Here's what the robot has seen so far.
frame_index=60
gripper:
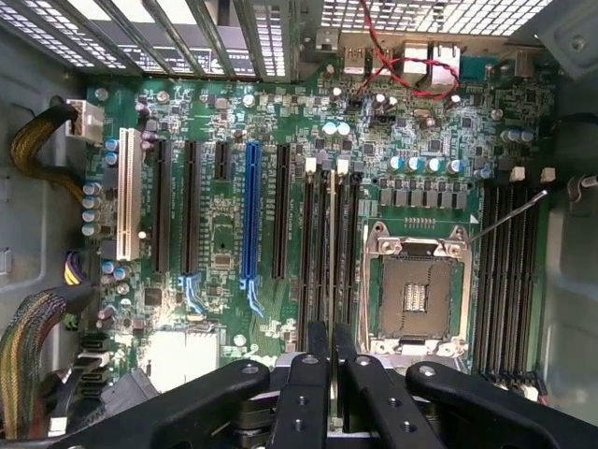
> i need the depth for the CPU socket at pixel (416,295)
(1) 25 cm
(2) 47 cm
(1)
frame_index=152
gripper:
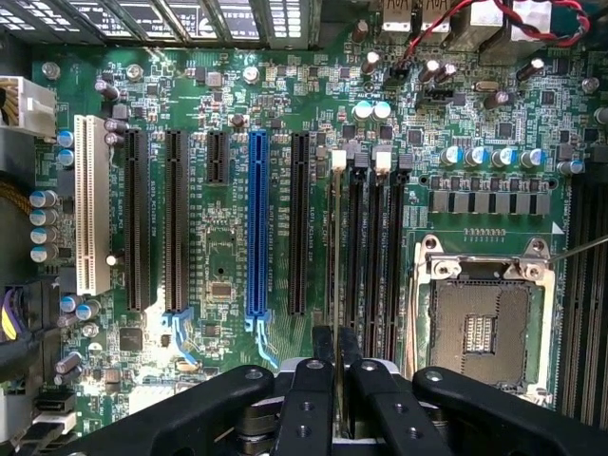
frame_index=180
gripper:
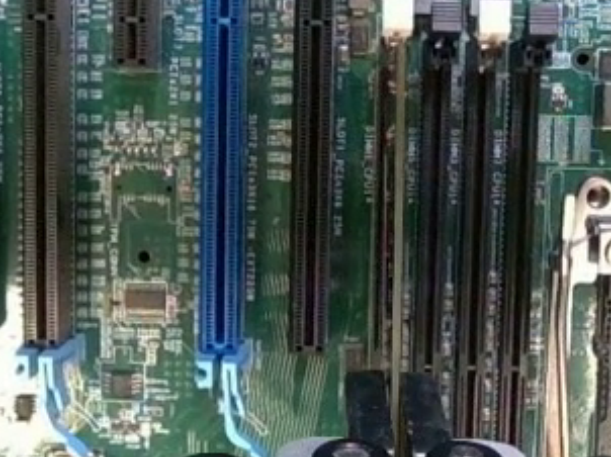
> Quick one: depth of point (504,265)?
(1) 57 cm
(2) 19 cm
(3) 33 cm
(2)
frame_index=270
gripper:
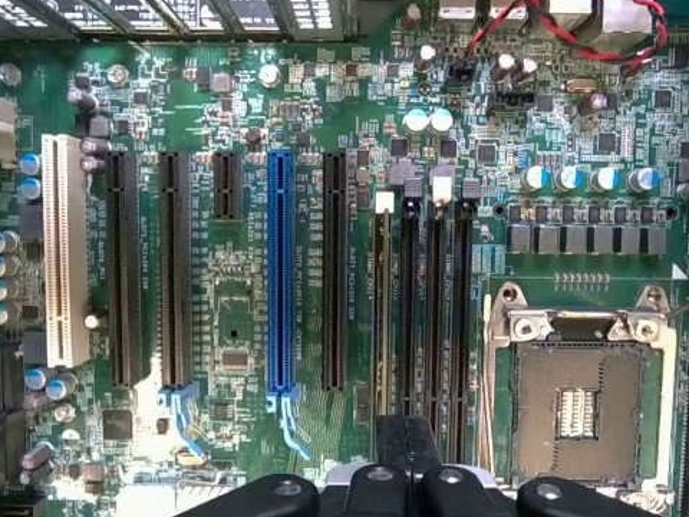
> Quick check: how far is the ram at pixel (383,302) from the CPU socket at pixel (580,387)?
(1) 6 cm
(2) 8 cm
(2)
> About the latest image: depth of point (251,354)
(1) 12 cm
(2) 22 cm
(2)
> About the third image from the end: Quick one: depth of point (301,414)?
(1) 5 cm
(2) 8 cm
(2)
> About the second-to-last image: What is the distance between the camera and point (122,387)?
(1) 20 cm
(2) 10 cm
(1)
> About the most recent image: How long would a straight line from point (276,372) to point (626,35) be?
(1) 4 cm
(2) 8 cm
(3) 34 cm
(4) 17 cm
(4)
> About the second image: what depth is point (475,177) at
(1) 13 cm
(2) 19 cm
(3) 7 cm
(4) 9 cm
(2)
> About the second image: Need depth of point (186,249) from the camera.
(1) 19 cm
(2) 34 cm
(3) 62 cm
(1)
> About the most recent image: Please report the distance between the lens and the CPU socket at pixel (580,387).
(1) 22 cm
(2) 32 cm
(1)
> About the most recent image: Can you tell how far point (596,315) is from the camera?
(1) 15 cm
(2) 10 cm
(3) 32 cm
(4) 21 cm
(4)
